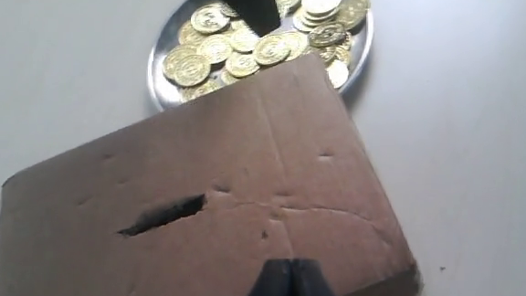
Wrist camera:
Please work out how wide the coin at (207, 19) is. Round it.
I'd put it at 3 cm.
